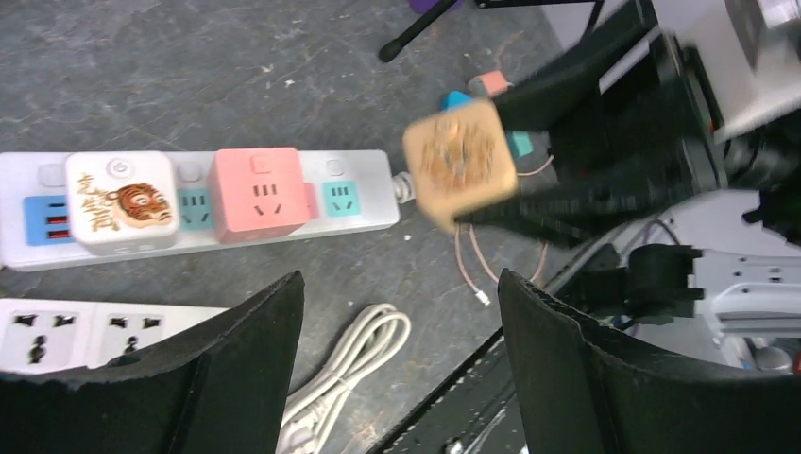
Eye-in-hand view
If the photo were flipped upside down, which of the white power strip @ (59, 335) or the pink cube @ (257, 188) would end up nearer the bottom edge?
the pink cube

If you crop this photo a little at a time from the top edge, which of the pink cube @ (257, 188) or the white power strip gets cut off first?
the pink cube

If you covered the left half of this photo with your hand, would most of the white power strip still be visible?
no

Which way would a fan aimed from the pink cube @ (257, 188) at the white power strip push the air, left or right as seen by the camera?
left

In a mirror-image copy of this picture, where would the tan cube plug be relative to the pink cube @ (257, 188): left or right?
left

